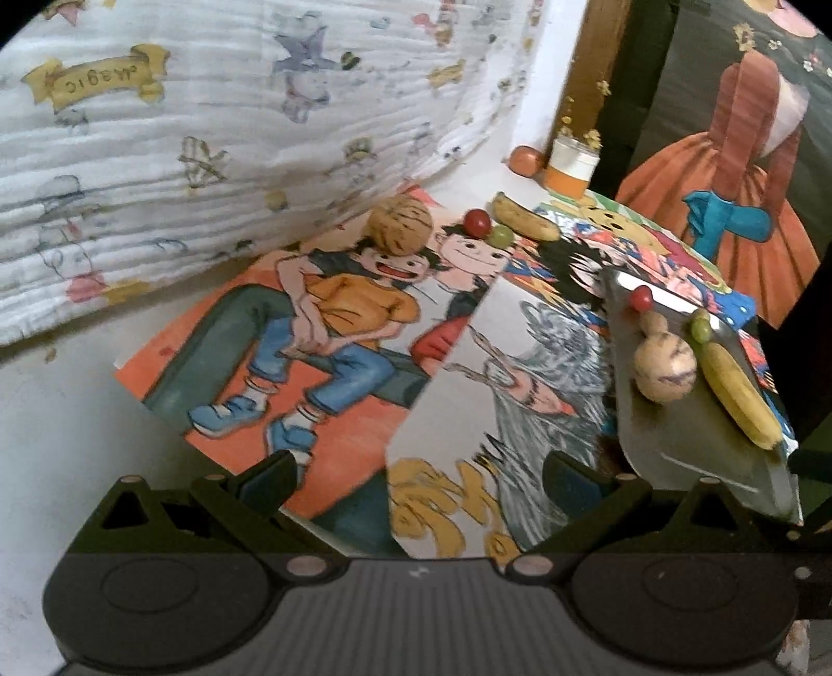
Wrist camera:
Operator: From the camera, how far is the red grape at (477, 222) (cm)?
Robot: 37.4 centimetres
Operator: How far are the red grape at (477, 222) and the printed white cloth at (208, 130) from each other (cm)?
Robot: 28.0 centimetres
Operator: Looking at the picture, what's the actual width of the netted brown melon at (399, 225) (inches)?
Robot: 2.2 inches
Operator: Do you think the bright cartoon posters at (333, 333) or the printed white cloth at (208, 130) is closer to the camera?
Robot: the printed white cloth
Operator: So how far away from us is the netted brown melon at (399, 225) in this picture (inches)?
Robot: 11.5 inches
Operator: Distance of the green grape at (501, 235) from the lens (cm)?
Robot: 37.0 centimetres
